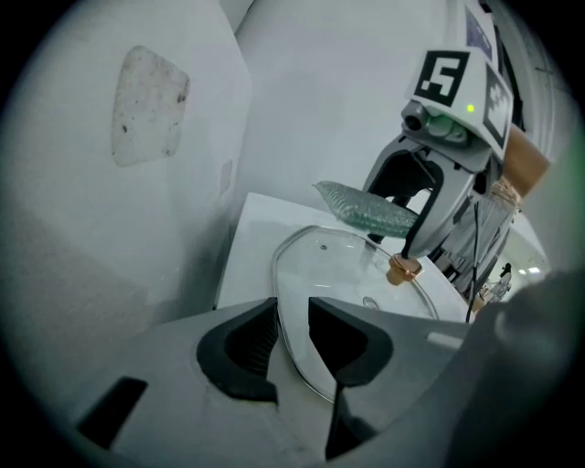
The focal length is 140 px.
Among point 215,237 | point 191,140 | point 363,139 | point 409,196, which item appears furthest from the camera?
point 363,139

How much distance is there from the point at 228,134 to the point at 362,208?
21.4cm

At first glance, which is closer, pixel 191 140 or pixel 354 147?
pixel 191 140

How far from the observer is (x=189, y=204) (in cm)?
12.2

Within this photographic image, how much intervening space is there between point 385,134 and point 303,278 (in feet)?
1.37

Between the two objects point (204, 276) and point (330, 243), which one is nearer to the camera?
point (204, 276)

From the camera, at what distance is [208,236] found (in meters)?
0.20

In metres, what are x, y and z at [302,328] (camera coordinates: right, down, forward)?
(0.009, 0.094, 0.117)

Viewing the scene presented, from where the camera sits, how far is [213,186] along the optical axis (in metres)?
0.18

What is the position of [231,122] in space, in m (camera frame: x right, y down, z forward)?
(-0.092, -0.165, 0.165)

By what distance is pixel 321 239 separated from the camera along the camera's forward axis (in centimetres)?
25.7

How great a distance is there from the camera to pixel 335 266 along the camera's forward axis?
223 millimetres

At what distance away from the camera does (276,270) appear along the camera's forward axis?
0.16m

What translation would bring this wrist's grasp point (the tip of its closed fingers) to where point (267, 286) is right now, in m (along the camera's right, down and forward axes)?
(-0.035, 0.005, 0.028)

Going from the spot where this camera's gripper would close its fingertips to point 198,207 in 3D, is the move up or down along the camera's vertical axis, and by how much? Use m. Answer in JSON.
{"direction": "up", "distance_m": 0.081}

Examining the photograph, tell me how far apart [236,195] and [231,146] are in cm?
13.9

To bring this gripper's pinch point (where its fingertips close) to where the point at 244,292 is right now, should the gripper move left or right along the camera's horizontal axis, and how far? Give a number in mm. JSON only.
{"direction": "left", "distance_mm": 54}

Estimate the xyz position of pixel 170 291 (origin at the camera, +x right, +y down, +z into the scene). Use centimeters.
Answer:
(-11.7, 5.7, 10.1)

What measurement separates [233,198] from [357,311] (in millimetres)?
337

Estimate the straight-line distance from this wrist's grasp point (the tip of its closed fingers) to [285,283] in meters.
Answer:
0.05

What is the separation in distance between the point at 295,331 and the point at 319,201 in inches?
12.74

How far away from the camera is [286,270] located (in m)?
0.17

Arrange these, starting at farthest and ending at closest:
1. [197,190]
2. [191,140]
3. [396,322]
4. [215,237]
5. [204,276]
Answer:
[215,237] > [204,276] > [197,190] > [191,140] > [396,322]

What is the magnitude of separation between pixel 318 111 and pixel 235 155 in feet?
0.68

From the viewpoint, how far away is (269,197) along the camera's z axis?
30.6 centimetres

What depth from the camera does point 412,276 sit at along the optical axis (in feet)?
0.39
